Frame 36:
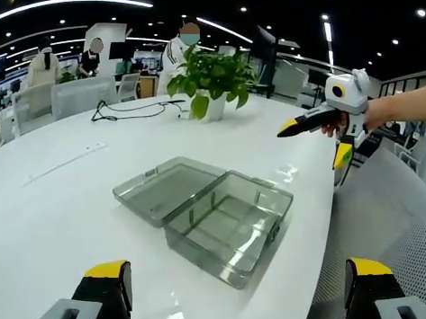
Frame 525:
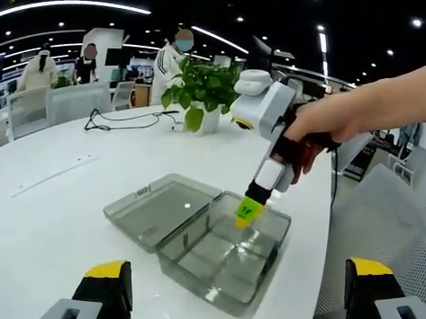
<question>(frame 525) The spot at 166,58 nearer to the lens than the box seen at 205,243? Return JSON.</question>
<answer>{"value": false}</answer>
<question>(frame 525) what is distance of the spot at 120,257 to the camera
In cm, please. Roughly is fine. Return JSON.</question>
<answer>{"value_cm": 20}</answer>
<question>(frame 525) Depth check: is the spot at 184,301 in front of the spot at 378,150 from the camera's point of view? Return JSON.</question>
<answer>{"value": true}</answer>
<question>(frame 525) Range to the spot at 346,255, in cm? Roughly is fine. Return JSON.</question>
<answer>{"value_cm": 21}</answer>
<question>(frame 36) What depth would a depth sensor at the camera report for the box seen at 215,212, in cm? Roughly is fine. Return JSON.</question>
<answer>{"value_cm": 28}</answer>
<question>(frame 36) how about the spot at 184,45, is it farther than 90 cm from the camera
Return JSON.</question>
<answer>{"value": true}</answer>
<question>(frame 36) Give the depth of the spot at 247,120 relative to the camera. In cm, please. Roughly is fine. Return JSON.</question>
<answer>{"value_cm": 82}</answer>
